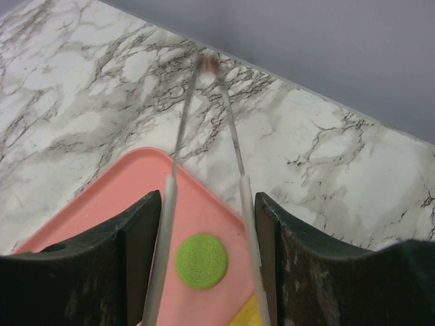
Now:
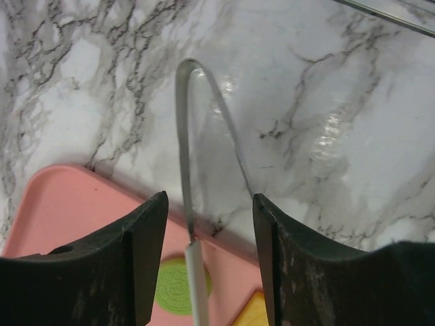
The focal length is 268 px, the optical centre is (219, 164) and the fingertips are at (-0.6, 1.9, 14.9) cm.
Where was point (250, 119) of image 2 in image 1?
[282, 151]
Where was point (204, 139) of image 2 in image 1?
[250, 158]
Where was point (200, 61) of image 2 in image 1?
[258, 117]
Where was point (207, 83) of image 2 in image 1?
[259, 128]
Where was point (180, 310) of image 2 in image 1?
[195, 281]
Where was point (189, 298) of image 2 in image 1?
[207, 270]
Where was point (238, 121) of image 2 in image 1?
[274, 151]
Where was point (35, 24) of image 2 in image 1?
[171, 86]
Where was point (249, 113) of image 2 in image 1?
[282, 148]
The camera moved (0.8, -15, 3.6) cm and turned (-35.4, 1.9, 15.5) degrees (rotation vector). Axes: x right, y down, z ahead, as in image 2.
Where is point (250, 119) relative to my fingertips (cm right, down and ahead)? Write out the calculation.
Same point in image 1: (282, 151)
Lens distortion: small
With the camera's turn undone = (282, 151) rotated by (35.4, -1.9, -15.5) degrees = (255, -66)
Shift in y = -66 - 119 = -185 px
Pixels from centre = -66 - 164 = -230 px
Depth = (focal length · move down - pixels from centre · move ahead) / shift = (268 · (-15) - (-230) · 3.6) / (-185) = (-4020 - (-828)) / (-185) = -3192 / (-185) = 17.3 cm
Right of the camera = (x - centre x) · depth / focal length = (250 - 219) · 17.3 / 268 = 2.0 cm
Down from the camera = (y - centre y) · depth / focal length = (119 - 164) · 17.3 / 268 = -2.9 cm
Offset = (right, down, depth) - fingertips = (2.0, -2.9, 17.3) - (-0.6, 1.9, 14.9) = (2.6, -4.8, 2.4) cm
Between the fingers? no
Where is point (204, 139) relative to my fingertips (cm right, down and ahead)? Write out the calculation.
Same point in image 1: (250, 158)
Lens distortion: small
With the camera's turn undone = (250, 158) rotated by (35.4, -1.9, -15.5) degrees = (217, -43)
Shift in y = -43 - 139 = -182 px
Pixels from centre = -43 - 164 = -207 px
Depth = (focal length · move down - pixels from centre · move ahead) / shift = (268 · (-15) - (-207) · 3.6) / (-182) = (-4020 - (-745.2)) / (-182) = -3274.8 / (-182) = 18.0 cm
Right of the camera = (x - centre x) · depth / focal length = (204 - 219) · 18.0 / 268 = -1.0 cm
Down from the camera = (y - centre y) · depth / focal length = (139 - 164) · 18.0 / 268 = -1.7 cm
Offset = (right, down, depth) - fingertips = (-1.0, -1.7, 18.0) - (-0.6, 1.9, 14.9) = (-0.4, -3.6, 3.1) cm
Between the fingers? no
